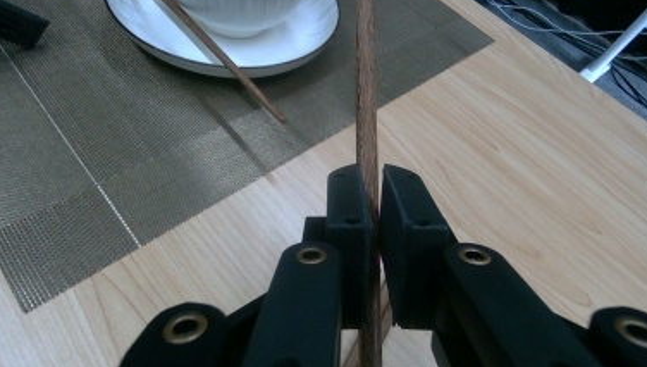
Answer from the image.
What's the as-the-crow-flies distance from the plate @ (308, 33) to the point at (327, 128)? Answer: approx. 100 mm
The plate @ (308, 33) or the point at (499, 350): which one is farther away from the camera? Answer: the plate @ (308, 33)
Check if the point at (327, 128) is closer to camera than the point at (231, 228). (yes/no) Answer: no
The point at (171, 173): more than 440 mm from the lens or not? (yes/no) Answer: no
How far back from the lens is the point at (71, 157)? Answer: approx. 230 mm
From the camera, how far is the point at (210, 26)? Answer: approx. 286 mm
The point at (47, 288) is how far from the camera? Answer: approx. 188 mm
